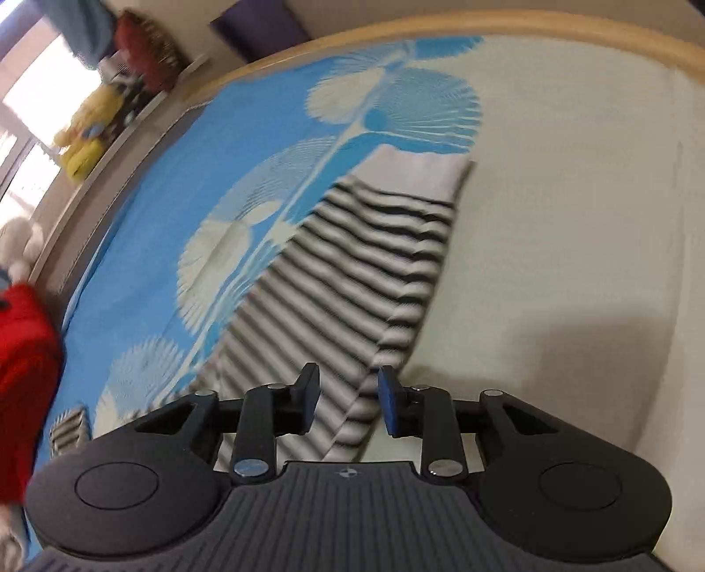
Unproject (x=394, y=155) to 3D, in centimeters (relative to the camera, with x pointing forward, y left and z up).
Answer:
(29.0, -4.1, 13.3)

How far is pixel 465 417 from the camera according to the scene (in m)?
0.087

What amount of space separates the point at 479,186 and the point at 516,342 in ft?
0.435

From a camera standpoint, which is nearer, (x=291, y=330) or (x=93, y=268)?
(x=291, y=330)

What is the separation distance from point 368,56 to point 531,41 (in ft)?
0.904

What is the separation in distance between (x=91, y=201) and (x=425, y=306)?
1.125m

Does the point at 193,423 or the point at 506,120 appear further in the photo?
the point at 506,120

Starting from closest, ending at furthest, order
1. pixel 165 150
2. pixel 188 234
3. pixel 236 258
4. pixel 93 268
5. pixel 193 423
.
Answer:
pixel 193 423
pixel 236 258
pixel 188 234
pixel 93 268
pixel 165 150

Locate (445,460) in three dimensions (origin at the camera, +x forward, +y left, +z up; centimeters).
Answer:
(6.0, -1.9, -3.4)

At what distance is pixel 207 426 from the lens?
0.075 metres

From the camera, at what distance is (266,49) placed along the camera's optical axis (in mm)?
776

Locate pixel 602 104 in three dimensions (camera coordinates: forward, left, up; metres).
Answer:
(0.214, -0.250, 0.191)

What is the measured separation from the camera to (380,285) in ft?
0.744

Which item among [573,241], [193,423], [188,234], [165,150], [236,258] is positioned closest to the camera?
[193,423]

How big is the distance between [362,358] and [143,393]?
0.295 m

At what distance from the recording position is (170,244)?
462 mm

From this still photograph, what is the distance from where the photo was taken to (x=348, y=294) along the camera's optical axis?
0.765 ft

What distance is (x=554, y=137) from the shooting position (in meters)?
0.226

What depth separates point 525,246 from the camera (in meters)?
0.202

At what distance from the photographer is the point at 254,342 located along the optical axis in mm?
245

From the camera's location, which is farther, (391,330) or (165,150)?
(165,150)

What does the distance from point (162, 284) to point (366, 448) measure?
0.374m

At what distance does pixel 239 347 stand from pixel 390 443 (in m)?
0.135
